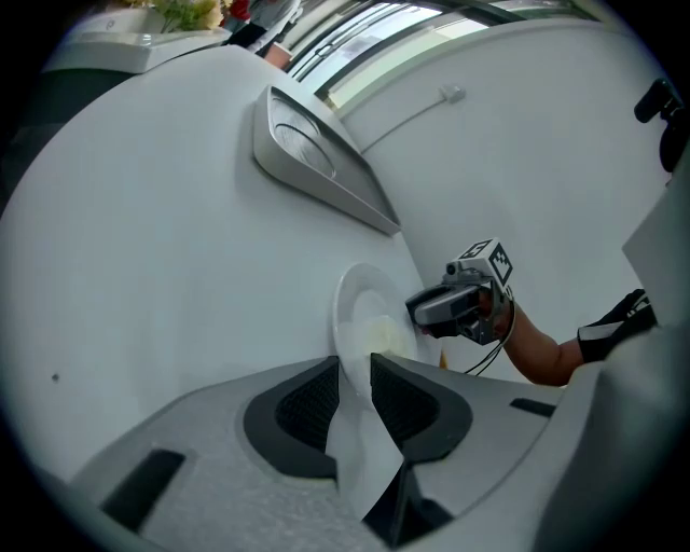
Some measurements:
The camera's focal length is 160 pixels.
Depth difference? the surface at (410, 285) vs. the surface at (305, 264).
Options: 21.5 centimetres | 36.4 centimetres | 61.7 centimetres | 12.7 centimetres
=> 21.5 centimetres
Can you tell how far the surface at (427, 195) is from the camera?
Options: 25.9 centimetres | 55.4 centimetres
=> 55.4 centimetres
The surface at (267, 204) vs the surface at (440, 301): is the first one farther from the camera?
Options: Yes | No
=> No
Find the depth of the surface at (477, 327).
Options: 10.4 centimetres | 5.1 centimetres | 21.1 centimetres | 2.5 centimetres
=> 21.1 centimetres
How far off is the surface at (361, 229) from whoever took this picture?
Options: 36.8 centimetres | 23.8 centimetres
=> 23.8 centimetres
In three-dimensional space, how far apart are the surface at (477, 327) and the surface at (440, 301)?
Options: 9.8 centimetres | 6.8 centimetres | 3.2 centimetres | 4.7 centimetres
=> 9.8 centimetres
